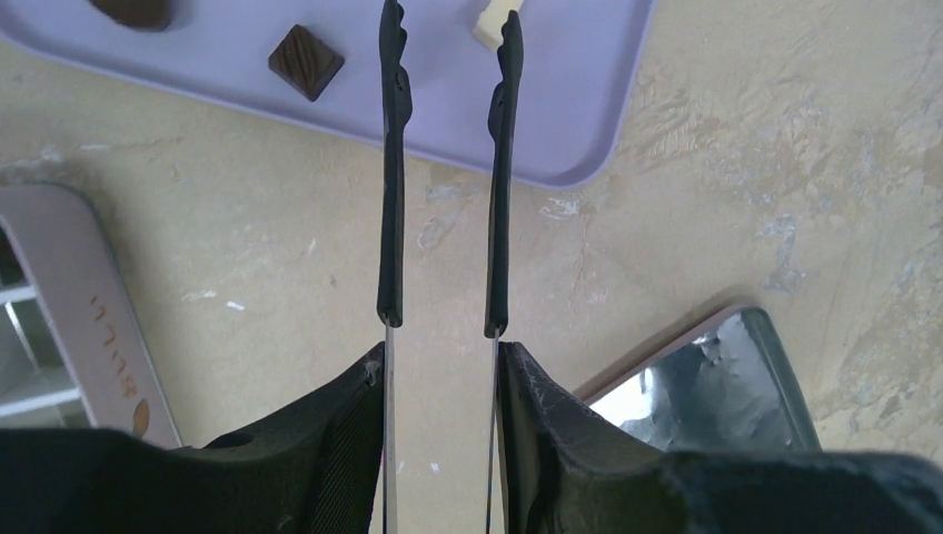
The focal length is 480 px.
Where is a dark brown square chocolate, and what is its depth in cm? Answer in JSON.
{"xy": [306, 61], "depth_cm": 22.5}
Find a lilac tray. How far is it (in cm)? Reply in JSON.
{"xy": [201, 60], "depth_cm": 22.8}
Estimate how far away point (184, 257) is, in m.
0.247
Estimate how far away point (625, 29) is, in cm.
26.8
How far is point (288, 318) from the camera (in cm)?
26.6
